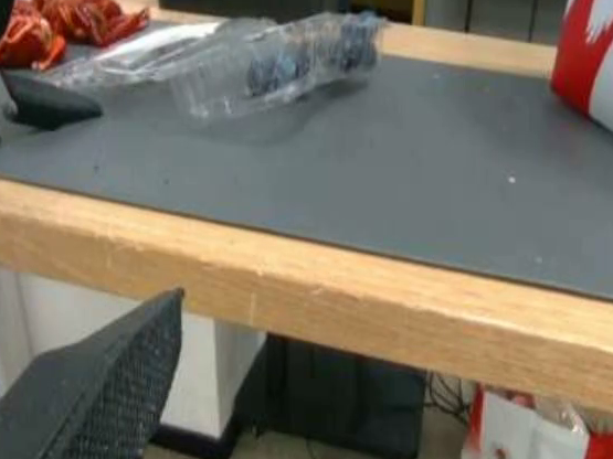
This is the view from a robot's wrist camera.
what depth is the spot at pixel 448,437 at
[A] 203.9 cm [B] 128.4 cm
B
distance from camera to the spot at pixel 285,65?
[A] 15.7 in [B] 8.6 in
A
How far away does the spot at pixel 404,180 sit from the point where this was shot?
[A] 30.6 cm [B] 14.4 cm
A
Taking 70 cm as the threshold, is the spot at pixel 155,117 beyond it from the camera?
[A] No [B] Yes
A
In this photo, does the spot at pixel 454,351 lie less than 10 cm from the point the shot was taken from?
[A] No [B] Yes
A
